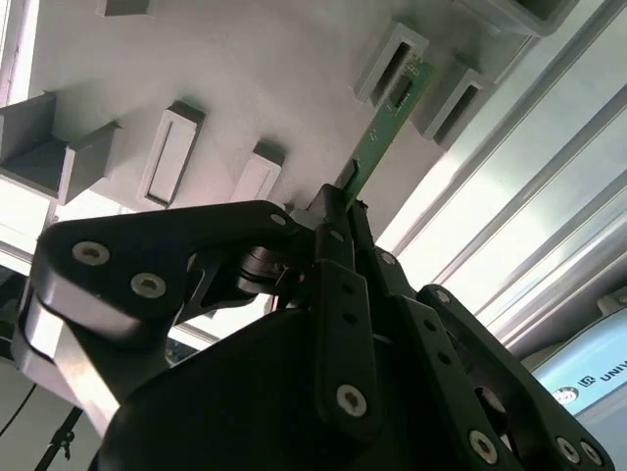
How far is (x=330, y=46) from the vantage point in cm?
18.4

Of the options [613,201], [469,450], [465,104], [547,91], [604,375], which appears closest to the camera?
[469,450]

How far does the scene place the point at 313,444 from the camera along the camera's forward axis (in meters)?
0.061

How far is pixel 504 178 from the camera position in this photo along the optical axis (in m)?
0.222

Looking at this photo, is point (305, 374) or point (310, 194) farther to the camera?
point (310, 194)

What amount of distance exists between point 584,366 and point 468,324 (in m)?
0.193

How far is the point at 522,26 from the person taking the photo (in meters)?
0.147

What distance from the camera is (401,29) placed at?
0.525ft

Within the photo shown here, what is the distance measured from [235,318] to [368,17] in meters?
0.216

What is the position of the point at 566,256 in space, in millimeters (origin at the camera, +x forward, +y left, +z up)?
(248, -164, -15)

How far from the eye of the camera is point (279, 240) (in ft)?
0.371

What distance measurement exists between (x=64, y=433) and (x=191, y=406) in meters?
1.080

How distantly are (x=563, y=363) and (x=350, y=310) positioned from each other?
0.233 m

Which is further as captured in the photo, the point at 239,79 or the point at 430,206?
the point at 430,206

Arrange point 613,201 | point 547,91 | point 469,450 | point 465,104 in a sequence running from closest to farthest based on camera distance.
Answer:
point 469,450 < point 465,104 < point 547,91 < point 613,201

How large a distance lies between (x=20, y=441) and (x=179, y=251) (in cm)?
174.5

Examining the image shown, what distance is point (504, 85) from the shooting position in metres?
0.195

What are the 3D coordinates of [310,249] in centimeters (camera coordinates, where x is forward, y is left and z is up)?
(12.0, 0.1, -0.5)

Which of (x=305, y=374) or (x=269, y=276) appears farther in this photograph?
(x=269, y=276)

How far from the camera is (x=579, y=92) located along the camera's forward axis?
0.196 meters

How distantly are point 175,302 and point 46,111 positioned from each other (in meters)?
0.186

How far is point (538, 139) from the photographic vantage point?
20.9 cm

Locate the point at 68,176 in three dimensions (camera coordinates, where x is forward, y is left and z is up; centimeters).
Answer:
(18.3, 11.6, 2.7)
